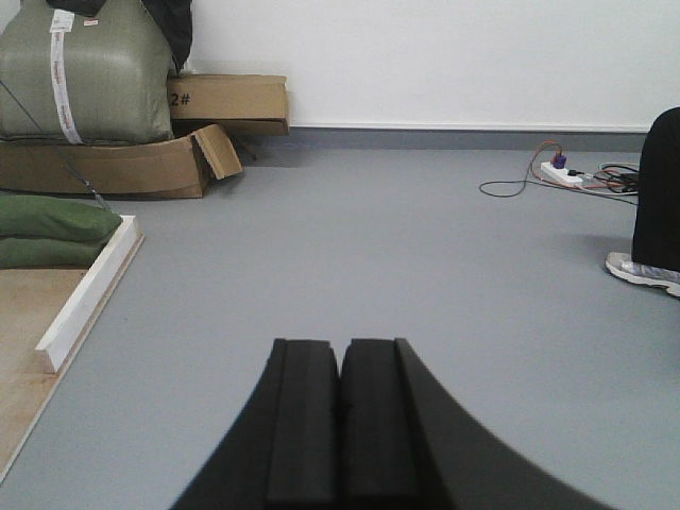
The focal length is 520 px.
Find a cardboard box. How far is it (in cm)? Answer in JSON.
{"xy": [247, 103], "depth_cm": 221.4}
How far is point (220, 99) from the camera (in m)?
2.21
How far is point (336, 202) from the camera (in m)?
2.14
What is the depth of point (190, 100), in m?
2.21
